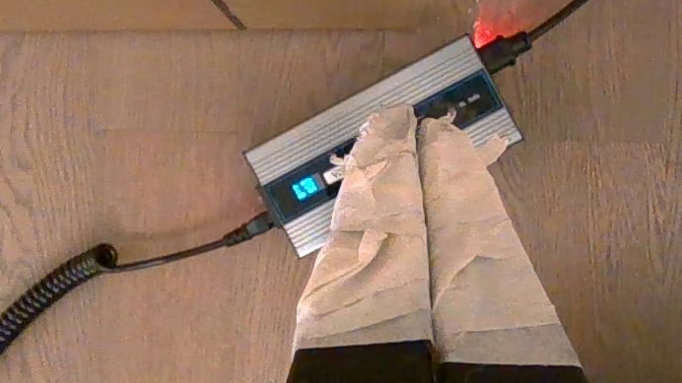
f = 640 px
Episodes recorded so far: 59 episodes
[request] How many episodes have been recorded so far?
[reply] 59 episodes
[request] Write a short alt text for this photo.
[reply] A gripper with tape-wrapped fingers reaches over a silver electronic device on a wooden floor.
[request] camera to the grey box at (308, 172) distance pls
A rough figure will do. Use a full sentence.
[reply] Judging by eye, the grey box at (308, 172) is 54cm from the camera.
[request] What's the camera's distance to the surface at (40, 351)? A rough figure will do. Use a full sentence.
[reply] The distance between the lens and the surface at (40, 351) is 61cm.
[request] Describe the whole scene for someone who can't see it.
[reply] A ridged silver device with a glowing blue display lies on a wood-grain surface, with a black cable plugged into each end. One of the cables is coiled, and a red glow shows near the other. Two gripper fingers wrapped in worn, beige tape reach in from the bottom and cover part of the device.
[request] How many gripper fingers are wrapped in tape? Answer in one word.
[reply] Two
